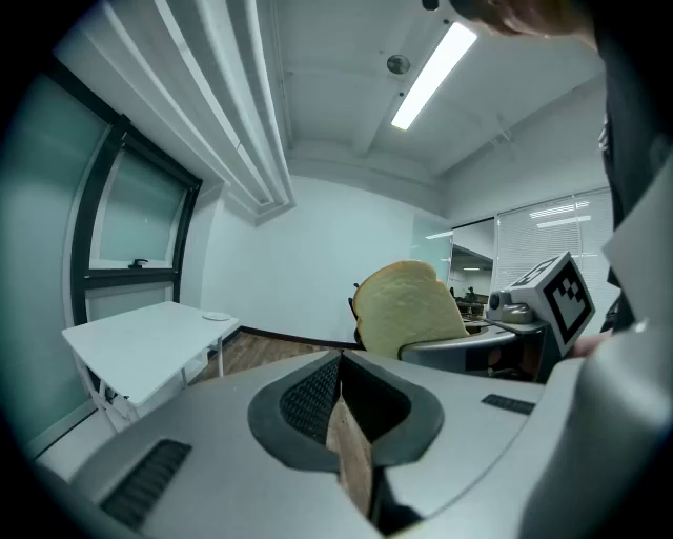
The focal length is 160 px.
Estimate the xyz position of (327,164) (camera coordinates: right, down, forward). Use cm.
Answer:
(-16.6, -170.4, 229.6)

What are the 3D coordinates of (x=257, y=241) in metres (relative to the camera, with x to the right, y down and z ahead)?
(-1.159, -0.405, 2.120)

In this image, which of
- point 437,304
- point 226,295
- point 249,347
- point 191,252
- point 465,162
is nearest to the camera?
point 437,304

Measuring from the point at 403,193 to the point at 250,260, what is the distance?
2654 mm

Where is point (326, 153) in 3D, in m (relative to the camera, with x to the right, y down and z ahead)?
(-0.188, -1.948, 2.297)

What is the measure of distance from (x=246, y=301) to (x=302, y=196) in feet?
5.754

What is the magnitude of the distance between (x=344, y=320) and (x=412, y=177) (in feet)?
8.955

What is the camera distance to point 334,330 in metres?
2.268

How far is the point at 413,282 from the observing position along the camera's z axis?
0.139 m

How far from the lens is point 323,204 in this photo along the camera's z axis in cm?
223.1

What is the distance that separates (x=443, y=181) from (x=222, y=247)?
375.6 cm

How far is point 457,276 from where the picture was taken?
283.6cm

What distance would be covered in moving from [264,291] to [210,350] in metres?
1.038

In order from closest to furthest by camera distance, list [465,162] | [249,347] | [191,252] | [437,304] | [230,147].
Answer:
[437,304] < [230,147] < [191,252] < [249,347] < [465,162]

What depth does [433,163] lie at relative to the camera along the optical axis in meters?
2.366

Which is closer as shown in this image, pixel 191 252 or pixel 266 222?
pixel 191 252

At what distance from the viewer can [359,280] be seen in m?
2.291

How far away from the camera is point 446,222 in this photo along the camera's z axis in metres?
2.483

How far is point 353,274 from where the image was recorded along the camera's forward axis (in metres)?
2.281

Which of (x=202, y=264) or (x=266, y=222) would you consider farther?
(x=266, y=222)

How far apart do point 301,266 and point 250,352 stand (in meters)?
1.303

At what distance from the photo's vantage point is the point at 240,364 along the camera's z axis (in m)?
1.404
